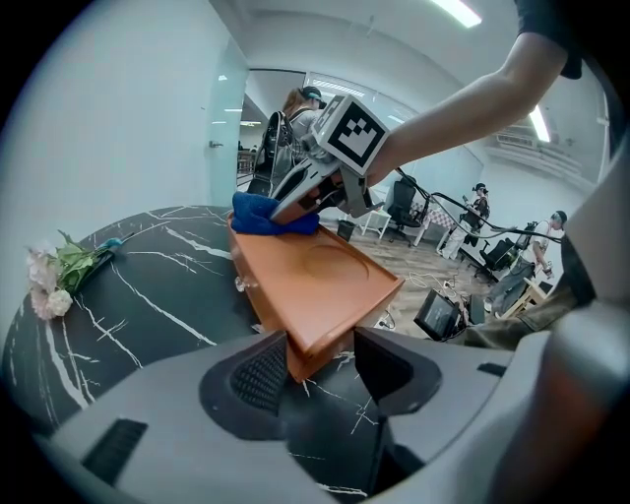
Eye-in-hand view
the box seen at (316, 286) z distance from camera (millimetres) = 139
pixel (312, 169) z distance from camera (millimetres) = 181
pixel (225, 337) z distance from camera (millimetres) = 138
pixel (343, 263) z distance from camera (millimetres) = 179
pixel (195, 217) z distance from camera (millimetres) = 355
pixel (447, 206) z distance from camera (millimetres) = 2600
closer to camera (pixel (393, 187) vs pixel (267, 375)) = pixel (267, 375)
